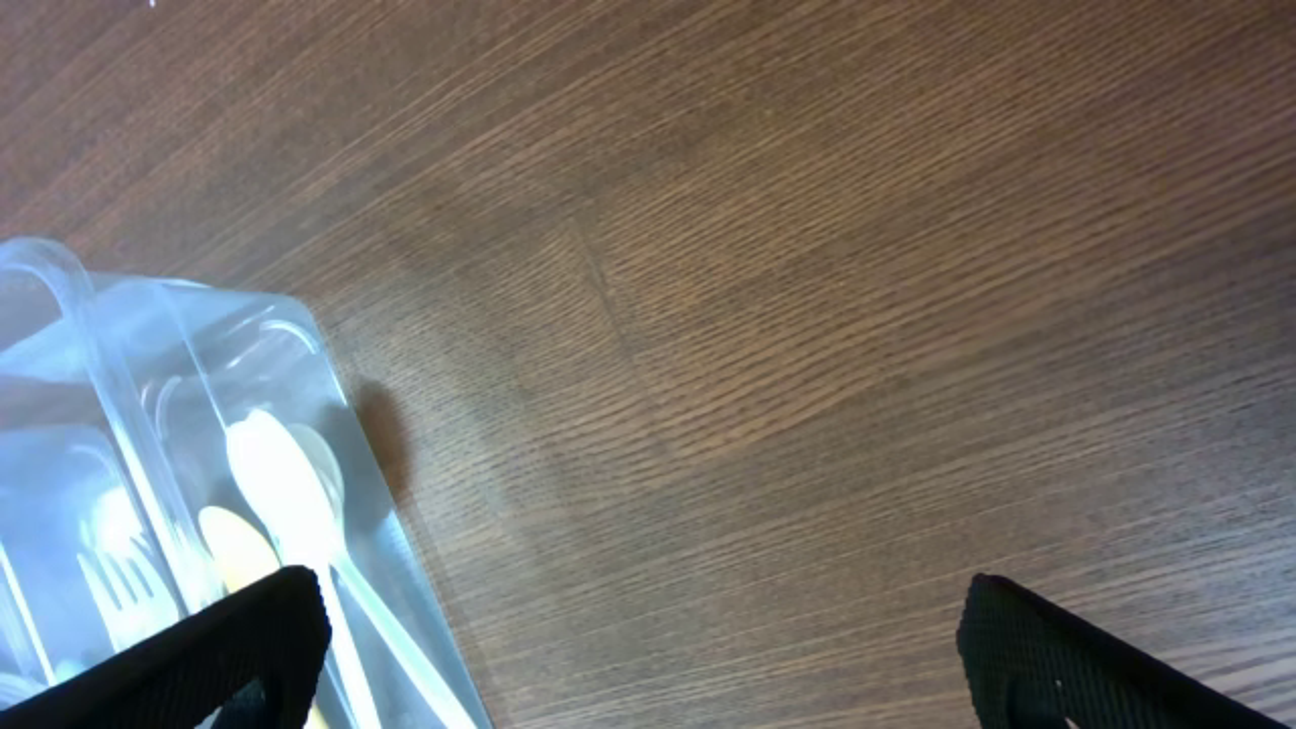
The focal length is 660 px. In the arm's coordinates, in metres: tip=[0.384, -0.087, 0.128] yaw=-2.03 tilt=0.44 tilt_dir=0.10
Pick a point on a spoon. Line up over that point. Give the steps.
Spoon: at (276, 478)
Spot straight below the gripper: (739, 438)
Error right in the image ≈ -0.179 m
Error up in the image ≈ -0.022 m
Image right, in the arm's axes = (cos(yaw), sin(yaw)) = (cos(-2.03), sin(-2.03)) = (-0.443, -0.896)
Image up, in the arm's axes = (-sin(yaw), cos(yaw)) = (0.896, -0.443)
Move = error right × image right + error up × image up = -0.179 × (-0.443, -0.896) + (-0.022) × (0.896, -0.443) = (0.060, 0.170) m
New position = tip + move = (0.384, -0.087) + (0.060, 0.170) = (0.444, 0.083) m
Length of the move = √(0.060² + 0.170²) = 0.180 m
Already lined up (within 0.02 m)? 0.180 ≥ 0.02, so no
